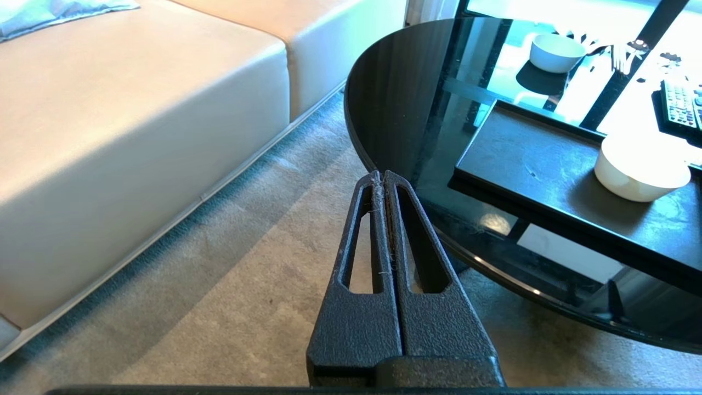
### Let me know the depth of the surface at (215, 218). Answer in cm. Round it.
The camera is 106 centimetres from the surface at (215, 218).

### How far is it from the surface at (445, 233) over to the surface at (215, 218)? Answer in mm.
784 millimetres

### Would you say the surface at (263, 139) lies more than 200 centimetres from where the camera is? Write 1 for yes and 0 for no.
0

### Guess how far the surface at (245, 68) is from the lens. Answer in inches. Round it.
Close to 33 inches.

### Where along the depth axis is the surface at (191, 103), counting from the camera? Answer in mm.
Looks like 724 millimetres.

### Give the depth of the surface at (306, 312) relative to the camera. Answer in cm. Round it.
Looks like 87 centimetres.

